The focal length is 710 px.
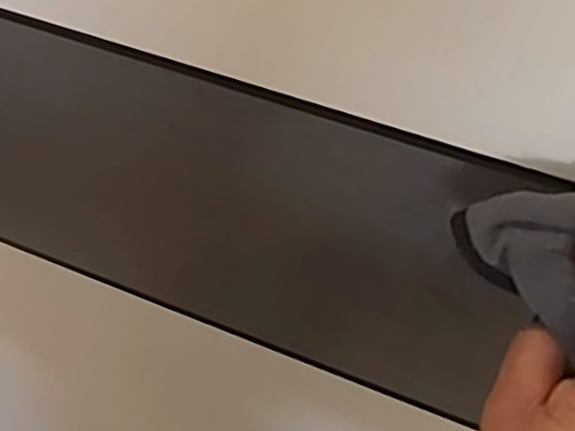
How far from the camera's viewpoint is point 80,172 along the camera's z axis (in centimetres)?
71.1

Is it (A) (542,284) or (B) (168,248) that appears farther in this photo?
(B) (168,248)

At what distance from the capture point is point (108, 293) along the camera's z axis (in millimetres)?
1105

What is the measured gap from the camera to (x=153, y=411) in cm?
113.0

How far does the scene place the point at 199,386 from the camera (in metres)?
1.138

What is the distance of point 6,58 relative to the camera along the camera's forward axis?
608 mm

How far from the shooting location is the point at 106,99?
699 mm

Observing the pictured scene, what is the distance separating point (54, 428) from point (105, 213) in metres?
0.539

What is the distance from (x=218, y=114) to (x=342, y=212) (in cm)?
17.1

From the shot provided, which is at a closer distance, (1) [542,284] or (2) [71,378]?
(1) [542,284]

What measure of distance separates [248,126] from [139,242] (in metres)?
0.172

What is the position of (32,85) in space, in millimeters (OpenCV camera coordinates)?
(-241, -125, 643)

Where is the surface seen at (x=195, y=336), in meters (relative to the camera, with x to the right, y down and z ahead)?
(-0.149, 0.193, 1.139)

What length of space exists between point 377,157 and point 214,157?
0.555 ft

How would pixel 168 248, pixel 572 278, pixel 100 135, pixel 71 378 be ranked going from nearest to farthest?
pixel 572 278 → pixel 100 135 → pixel 168 248 → pixel 71 378

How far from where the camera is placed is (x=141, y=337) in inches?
44.34

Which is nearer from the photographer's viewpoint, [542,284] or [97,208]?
[542,284]

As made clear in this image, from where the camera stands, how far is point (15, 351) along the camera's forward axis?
1.080 metres

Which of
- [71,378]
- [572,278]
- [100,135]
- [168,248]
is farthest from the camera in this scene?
[71,378]

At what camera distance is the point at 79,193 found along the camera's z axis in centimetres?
72.1

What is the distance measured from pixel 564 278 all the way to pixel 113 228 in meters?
0.518

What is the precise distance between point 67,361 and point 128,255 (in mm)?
425

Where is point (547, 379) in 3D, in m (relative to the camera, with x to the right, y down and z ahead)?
(0.097, 0.064, 0.320)
